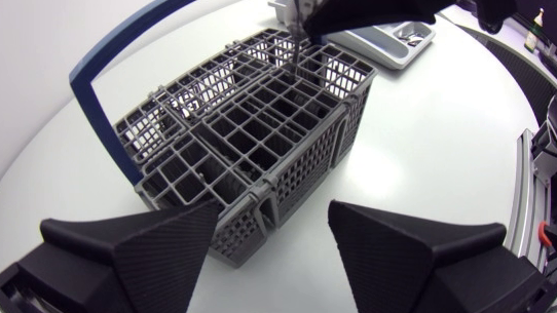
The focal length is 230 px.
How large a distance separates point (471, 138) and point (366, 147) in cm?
20.6

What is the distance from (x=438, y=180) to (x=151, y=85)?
1.710 feet

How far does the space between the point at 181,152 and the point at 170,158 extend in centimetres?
1.0

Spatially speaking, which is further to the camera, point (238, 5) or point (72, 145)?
point (238, 5)

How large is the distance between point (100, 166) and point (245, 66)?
0.960ft

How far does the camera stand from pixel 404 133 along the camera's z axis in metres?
0.301

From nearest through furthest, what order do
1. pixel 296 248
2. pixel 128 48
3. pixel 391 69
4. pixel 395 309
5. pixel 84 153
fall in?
pixel 395 309 → pixel 296 248 → pixel 84 153 → pixel 391 69 → pixel 128 48

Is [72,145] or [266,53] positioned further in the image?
[72,145]

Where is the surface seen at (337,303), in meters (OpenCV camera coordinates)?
(0.059, 0.145, 0.192)

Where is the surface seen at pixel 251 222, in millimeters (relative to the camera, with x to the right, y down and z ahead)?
(-19, 47, 160)

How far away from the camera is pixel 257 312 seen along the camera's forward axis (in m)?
0.191

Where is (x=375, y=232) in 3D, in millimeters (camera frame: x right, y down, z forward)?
(31, 24, 67)

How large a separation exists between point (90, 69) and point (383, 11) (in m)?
0.148

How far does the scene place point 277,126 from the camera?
0.548 ft

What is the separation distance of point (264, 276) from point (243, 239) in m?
0.073

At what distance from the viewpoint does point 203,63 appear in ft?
0.689

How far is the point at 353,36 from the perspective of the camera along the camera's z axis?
1.263ft

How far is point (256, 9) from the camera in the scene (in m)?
0.590

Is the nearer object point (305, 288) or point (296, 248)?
point (305, 288)

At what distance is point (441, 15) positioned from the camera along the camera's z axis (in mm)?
651

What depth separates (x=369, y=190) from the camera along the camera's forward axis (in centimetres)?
25.8

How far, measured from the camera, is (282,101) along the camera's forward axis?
186mm

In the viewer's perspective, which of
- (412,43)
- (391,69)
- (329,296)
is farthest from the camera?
(412,43)
